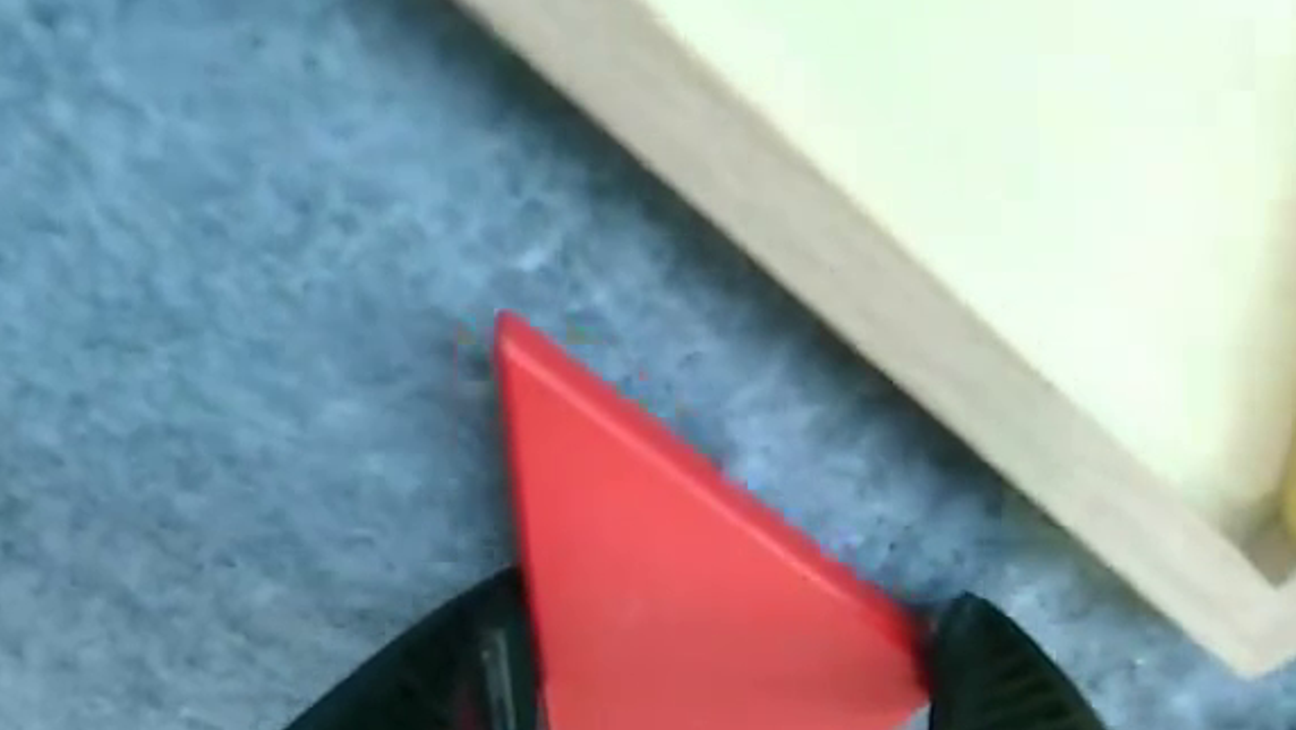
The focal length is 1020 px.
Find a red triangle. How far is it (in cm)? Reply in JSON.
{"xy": [721, 667], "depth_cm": 11.0}
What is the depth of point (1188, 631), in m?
0.107
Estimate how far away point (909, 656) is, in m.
0.110
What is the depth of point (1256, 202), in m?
0.091
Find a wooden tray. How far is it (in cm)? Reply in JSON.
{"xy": [1007, 116], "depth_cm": 8.8}
